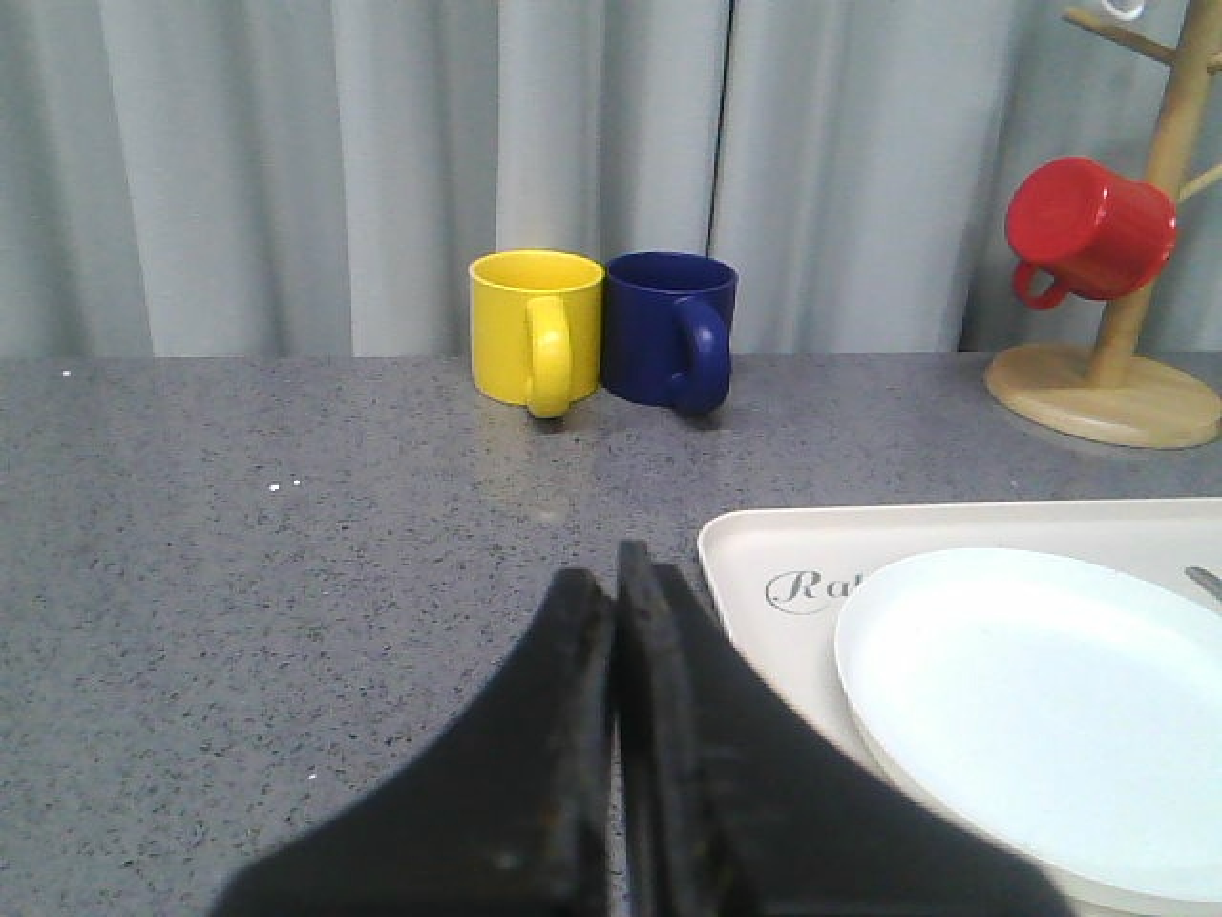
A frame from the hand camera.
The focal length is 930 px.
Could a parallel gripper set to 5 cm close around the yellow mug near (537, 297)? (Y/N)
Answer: N
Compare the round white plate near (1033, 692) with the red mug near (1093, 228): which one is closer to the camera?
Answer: That's the round white plate.
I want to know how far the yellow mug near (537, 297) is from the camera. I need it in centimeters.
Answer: About 57.5 cm from the camera.
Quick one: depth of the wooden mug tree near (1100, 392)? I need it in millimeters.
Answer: 636 mm, roughly.
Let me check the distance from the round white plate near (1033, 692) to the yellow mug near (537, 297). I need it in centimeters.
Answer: Looks like 34.4 cm.
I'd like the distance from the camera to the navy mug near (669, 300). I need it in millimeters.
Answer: The depth is 579 mm.
